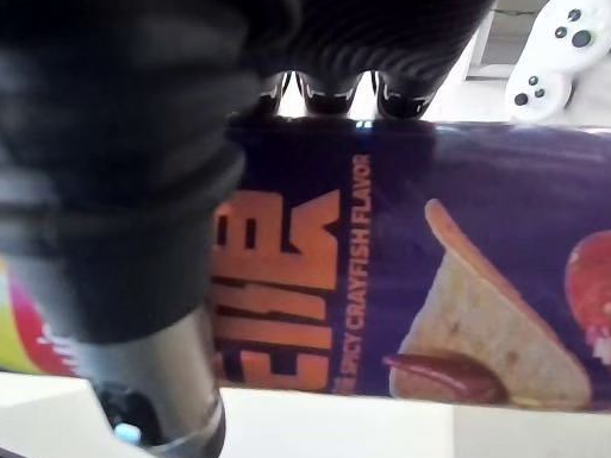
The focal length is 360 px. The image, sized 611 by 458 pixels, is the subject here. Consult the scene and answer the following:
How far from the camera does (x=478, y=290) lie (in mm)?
81

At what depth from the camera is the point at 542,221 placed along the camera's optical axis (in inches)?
3.21

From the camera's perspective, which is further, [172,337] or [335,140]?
[335,140]

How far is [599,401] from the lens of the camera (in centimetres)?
8.8

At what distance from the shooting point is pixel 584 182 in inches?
3.28

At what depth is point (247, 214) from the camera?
0.079 m

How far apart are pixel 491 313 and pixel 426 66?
0.054m

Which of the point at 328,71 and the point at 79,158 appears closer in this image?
the point at 79,158

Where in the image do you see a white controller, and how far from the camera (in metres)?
[561,24], 0.330 metres

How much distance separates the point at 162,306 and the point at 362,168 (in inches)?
2.01

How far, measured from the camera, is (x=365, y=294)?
80mm

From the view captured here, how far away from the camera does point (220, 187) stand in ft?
0.186

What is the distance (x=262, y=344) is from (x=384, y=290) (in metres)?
0.029

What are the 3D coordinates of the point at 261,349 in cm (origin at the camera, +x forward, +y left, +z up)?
(7.9, 1.0, -2.7)

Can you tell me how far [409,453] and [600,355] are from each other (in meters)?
0.551

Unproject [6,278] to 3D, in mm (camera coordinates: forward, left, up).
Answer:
(75, 68, -11)

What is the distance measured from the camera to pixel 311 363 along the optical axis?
0.263 feet
